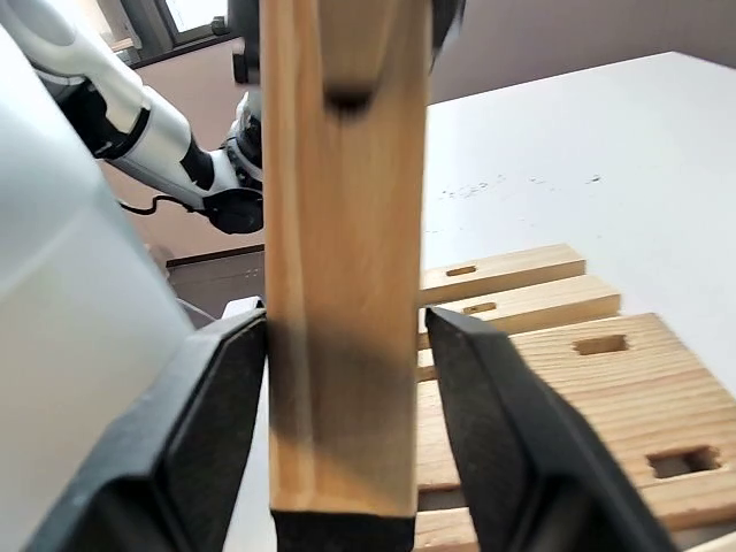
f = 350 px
> From the camera, how far is the spot at x=127, y=79? Measure in m. Roughly is fine.
Somewhere near 0.31 metres.
> Range to the spot at x=406, y=232? Measure in m. Roughly is fine.
That's 0.09 metres.
> camera to the spot at x=490, y=299 distance pls
Measure in m. Roughly is fine.
Around 0.31 metres.
> Estimate depth: the spot at x=314, y=252. Measure in m. Roughly is fine.
Roughly 0.09 metres from the viewpoint.
> Estimate depth: the spot at x=304, y=62. Measure in m. Roughly is fine.
That's 0.09 metres.
